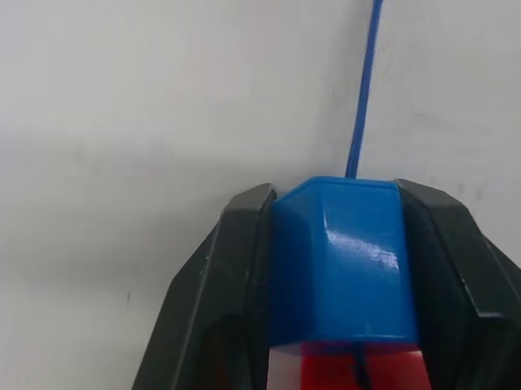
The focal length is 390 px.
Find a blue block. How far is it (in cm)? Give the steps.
Location: (338, 269)
Endpoints: (338, 178), (343, 344)
Span in the image = sqrt((343 - 338)^2 + (344 - 178)^2) = 166 px
Physical span ≈ 3.1 cm
Depth = focal length * physical span / span in the image = 390 * 3.1 / 166 = 7.3 cm
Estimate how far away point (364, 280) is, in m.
0.071
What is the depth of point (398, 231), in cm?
7.7
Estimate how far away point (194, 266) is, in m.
0.068
